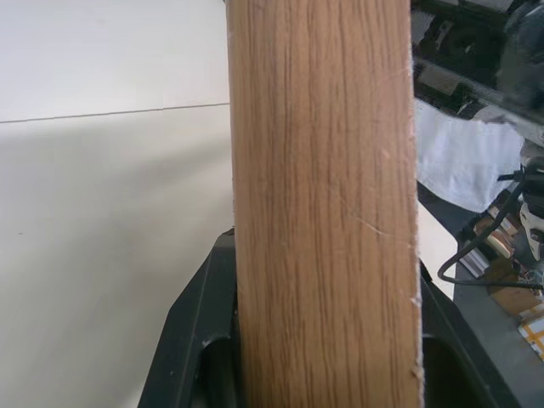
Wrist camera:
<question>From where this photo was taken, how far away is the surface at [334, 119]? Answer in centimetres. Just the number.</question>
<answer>5.8</answer>
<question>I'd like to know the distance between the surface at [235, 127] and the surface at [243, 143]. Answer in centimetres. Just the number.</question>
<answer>0.4</answer>
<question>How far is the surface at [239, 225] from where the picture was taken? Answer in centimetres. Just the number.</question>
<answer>6.2</answer>
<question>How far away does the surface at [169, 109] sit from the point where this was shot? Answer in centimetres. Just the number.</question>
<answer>29.3</answer>
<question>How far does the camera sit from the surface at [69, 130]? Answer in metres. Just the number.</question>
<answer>0.220</answer>
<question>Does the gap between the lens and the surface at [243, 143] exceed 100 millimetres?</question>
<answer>No.</answer>
